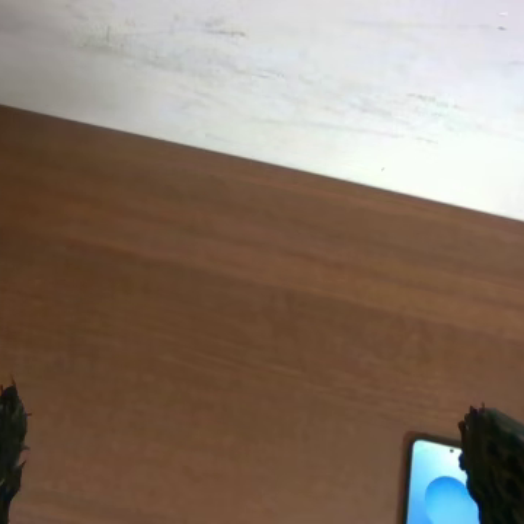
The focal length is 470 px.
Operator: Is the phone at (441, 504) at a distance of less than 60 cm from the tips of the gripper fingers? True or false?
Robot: true
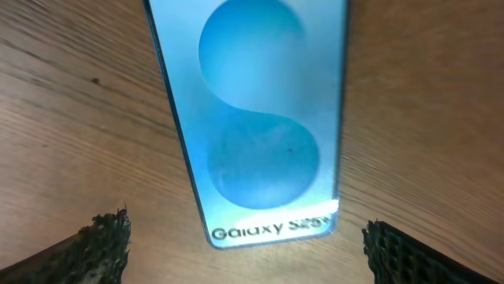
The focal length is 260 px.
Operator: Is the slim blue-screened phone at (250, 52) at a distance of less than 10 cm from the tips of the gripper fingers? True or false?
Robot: true
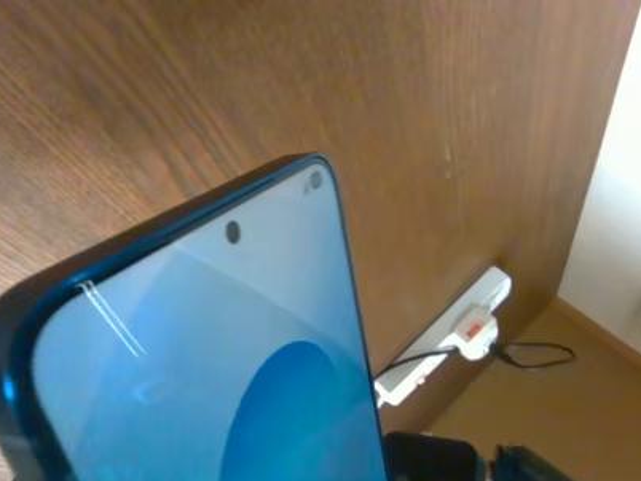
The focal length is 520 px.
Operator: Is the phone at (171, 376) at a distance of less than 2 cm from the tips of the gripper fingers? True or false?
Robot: false
